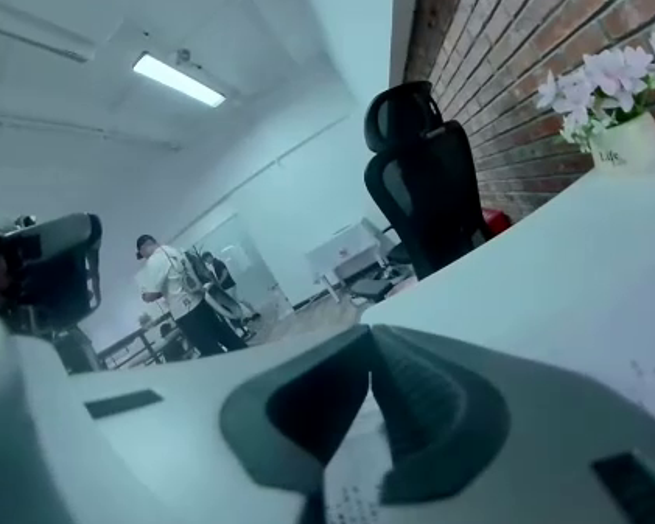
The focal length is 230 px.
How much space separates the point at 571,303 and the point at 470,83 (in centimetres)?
83.9

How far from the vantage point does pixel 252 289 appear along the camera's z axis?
4.06 metres

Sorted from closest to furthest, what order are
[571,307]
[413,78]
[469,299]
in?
[571,307] < [469,299] < [413,78]

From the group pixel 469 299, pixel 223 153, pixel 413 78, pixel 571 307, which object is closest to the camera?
pixel 571 307

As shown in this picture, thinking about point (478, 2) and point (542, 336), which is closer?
point (542, 336)

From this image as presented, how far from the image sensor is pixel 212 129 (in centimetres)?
340.4

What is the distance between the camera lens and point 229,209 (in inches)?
145.52

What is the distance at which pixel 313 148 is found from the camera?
3.10 m

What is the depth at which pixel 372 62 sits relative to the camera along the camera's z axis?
103.5 centimetres

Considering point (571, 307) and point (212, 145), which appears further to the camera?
point (212, 145)

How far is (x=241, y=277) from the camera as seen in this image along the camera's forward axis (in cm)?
405.1

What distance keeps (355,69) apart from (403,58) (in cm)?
100.1

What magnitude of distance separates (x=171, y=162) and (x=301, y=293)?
3.31m

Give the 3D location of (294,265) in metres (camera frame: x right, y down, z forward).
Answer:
(-0.497, 0.053, 3.641)

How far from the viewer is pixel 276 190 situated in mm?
3411

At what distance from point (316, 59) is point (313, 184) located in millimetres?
1950

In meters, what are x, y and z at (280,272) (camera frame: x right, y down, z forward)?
(-0.727, 0.178, 3.741)

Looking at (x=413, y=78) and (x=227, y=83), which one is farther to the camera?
(x=227, y=83)

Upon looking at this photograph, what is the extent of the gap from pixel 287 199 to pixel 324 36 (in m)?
2.25

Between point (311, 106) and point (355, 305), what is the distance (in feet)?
9.16

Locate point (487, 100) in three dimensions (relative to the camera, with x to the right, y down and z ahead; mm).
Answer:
(534, -530, 545)

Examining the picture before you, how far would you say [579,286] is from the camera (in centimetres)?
15.2

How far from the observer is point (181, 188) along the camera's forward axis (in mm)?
3830
